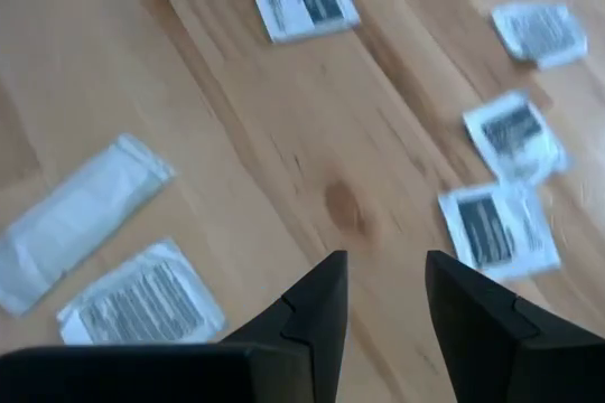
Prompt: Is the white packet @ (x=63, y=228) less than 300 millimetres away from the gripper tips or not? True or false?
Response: True.

